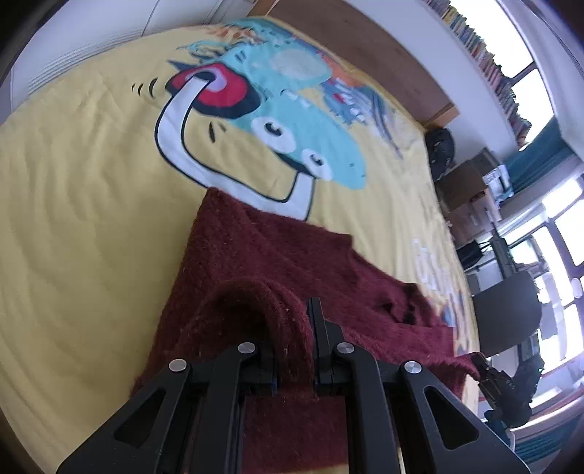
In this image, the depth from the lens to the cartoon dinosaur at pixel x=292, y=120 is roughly 42.4 cm.
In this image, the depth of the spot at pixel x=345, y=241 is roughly 29.1 cm.
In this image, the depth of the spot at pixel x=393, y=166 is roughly 70.5 cm.
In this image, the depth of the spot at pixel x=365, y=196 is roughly 44.9 cm.
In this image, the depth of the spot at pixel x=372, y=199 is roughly 46.1 cm.
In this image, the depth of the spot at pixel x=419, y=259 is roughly 48.4 cm.
